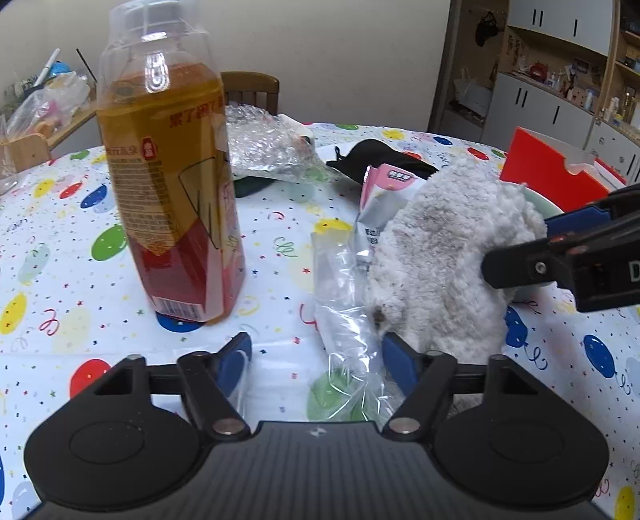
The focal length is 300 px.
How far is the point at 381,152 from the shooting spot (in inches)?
9.37

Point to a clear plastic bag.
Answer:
(343,303)

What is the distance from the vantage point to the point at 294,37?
2.845 feet

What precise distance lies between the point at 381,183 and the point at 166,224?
0.479 feet

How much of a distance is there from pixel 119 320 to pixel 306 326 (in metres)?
0.136

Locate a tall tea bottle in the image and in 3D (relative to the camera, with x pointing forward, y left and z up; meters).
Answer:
[172,192], at (0.122, 0.066, 0.034)

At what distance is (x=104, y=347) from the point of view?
16.2 centimetres

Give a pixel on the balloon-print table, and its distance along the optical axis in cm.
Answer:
(279,248), 24.7 cm

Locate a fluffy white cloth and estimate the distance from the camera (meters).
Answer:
(440, 256), 0.159 meters

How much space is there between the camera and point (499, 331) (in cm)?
13.3

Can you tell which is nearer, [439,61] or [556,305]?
[556,305]

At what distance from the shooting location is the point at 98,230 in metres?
0.249

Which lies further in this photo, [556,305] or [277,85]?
[277,85]

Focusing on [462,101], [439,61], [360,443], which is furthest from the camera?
[462,101]

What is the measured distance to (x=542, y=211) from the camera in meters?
0.218

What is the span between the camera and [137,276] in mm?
211

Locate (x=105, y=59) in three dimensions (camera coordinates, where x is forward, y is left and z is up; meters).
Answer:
(0.081, 0.093, 0.091)

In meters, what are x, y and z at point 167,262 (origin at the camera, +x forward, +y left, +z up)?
(0.148, 0.080, 0.002)

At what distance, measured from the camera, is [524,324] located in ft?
0.653

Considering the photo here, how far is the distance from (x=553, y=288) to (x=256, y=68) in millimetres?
1123

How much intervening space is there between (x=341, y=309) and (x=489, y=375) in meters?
0.096
